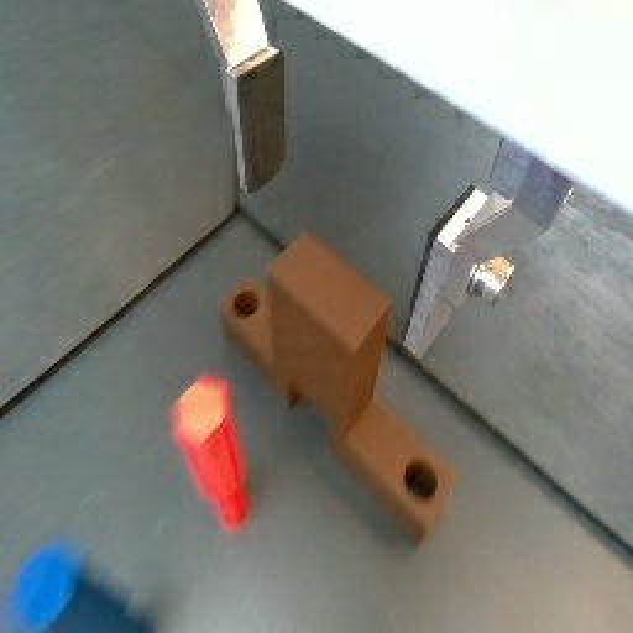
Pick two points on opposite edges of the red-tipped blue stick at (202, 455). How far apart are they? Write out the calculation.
True size ≈ 2.4 cm
Edge pixels: (183, 459), (237, 449)
Apparent size = √((237 − 183)² + (459 − 449)²) = 55 px
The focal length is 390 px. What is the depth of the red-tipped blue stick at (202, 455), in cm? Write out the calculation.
Distance from the camera = focal length × true size / apparent size = 390 × 2.4 / 55 = 17.0 cm
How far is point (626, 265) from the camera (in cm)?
22.7
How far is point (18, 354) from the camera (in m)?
0.273
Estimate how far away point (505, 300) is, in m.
0.261
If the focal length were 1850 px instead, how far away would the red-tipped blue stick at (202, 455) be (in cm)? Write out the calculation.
Distance from the camera = focal length × true size / apparent size = 1850 × 2.4 / 55 = 80.7 cm
